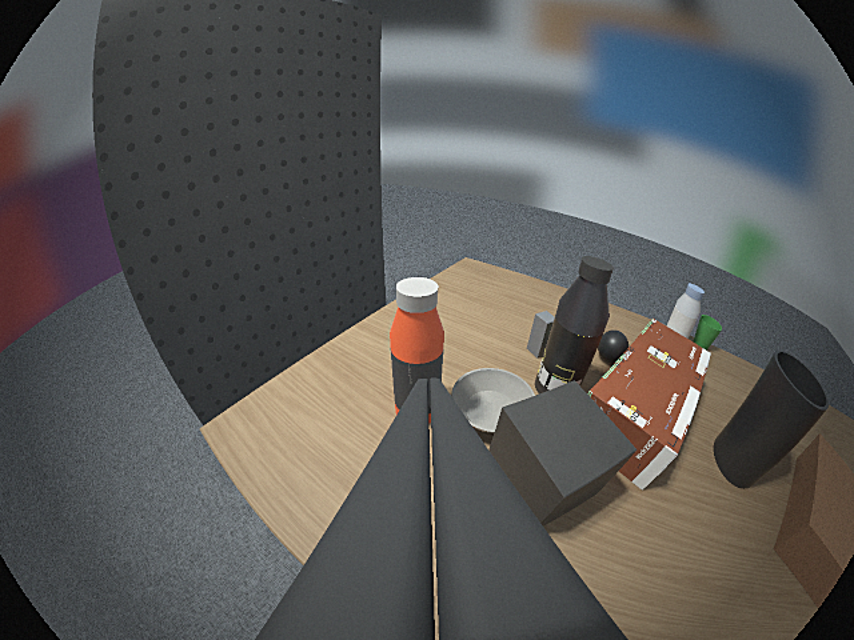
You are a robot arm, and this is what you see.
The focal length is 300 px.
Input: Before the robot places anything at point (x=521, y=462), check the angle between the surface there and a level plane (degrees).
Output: 90°.
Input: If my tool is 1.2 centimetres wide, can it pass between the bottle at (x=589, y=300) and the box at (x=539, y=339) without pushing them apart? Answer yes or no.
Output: Yes.
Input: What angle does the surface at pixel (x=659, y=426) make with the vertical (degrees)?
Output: 90°.
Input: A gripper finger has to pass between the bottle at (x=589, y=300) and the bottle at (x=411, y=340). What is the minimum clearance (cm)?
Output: 10.9 centimetres.
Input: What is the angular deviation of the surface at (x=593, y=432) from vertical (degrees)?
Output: 90°.
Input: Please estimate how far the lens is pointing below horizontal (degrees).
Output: 34°.
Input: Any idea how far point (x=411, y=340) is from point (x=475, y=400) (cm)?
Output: 11.4 centimetres.
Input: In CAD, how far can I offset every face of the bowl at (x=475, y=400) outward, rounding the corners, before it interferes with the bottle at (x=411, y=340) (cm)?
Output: 1.0 centimetres.
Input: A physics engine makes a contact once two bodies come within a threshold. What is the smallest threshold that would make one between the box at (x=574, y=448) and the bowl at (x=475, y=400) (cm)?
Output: 0.4 centimetres.
